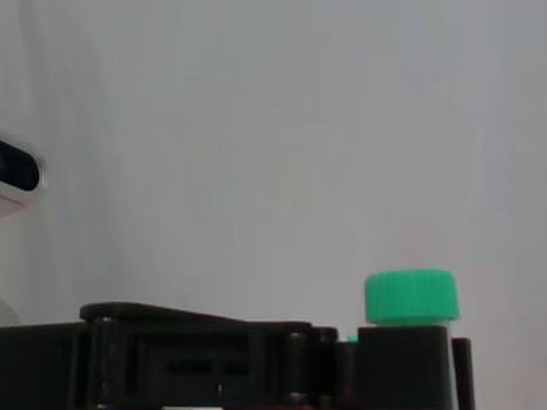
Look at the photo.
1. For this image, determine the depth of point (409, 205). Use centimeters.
68.8 cm
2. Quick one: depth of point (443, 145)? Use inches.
26.1 in
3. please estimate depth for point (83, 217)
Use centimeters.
101.2 cm
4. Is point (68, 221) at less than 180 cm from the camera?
yep
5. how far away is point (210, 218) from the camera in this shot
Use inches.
33.6 in
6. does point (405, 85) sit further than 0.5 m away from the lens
yep
